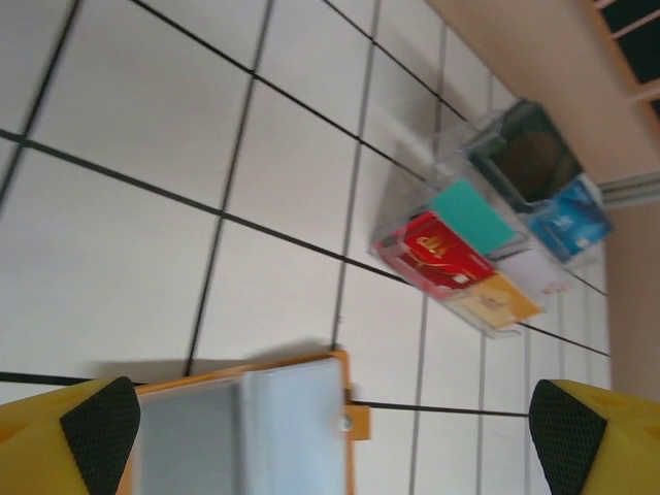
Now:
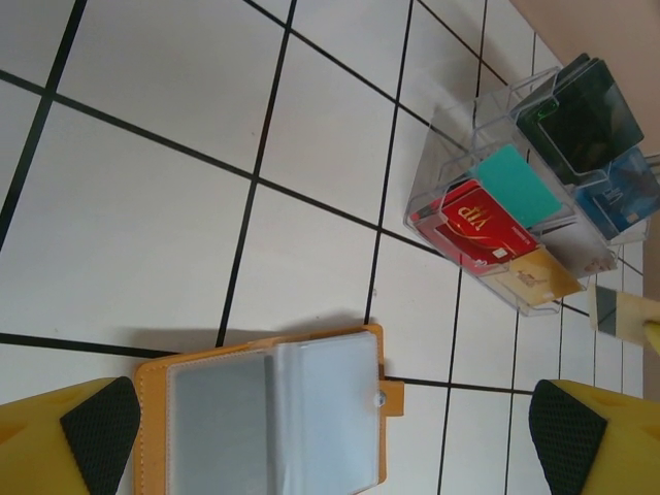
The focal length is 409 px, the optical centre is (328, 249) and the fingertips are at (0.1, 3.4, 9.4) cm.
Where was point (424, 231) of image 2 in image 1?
[388, 260]
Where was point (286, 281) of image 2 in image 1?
[252, 310]
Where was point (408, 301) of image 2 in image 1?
[374, 327]
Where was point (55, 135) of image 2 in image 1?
[28, 179]
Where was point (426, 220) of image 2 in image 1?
[389, 249]
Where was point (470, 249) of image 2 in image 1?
[432, 275]
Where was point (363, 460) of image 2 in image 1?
[331, 485]
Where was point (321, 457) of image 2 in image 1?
[288, 485]
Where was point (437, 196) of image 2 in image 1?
[399, 226]
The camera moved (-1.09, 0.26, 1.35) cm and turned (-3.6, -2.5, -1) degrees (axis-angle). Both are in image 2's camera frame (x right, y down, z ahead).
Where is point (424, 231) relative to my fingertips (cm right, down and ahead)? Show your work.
Match in image 1: (388, 260)
Lens distortion: small
With the camera's turn undone = (388, 260) rotated by (3.6, 2.5, 1) degrees = (406, 235)
Disparity in x = 406 − 424 = -18 px
Pixels from centre = 406 − 328 = 78 px
Depth = (focal length × move right − pixels from centre × move ahead) ÷ disparity = (409 × (-1.09) − 78 × 1.35) ÷ (-18) = (-445.81 − 105.3) ÷ (-18) = -551.11 ÷ (-18) = 30.6 cm
Right of the camera = (x − centre x) × depth ÷ focal length = (424 − 328) × 30.6 ÷ 409 = 7.2 cm
Down from the camera = (y − centre y) × depth ÷ focal length = (231 − 249) × 30.6 ÷ 409 = -1.3 cm
Offset = (right, down, depth) − fingertips = (7.2, -1.3, 30.6) − (0.1, 3.4, 9.4) = (7.1, -4.7, 21.2) cm
Between the fingers? no
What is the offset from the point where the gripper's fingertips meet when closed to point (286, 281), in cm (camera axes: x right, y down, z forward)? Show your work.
Match in image 1: (252, 310)
Lens distortion: small
With the camera's turn undone = (252, 310) rotated by (3.6, 2.5, 1) degrees = (270, 282)
Disparity in x = 270 − 286 = -16 px
Pixels from centre = 270 − 328 = -58 px
Depth = (focal length × move right − pixels from centre × move ahead) ÷ disparity = (409 × (-1.09) − (-58) × 1.35) ÷ (-16) = (-445.81 − (-78.3)) ÷ (-16) = -367.51 ÷ (-16) = 23.0 cm
Right of the camera = (x − centre x) × depth ÷ focal length = (286 − 328) × 23.0 ÷ 409 = -2.4 cm
Down from the camera = (y − centre y) × depth ÷ focal length = (281 − 249) × 23.0 ÷ 409 = 1.8 cm
Offset = (right, down, depth) − fingertips = (-2.4, 1.8, 23.0) − (0.1, 3.4, 9.4) = (-2.5, -1.6, 13.6) cm
Between the fingers? no
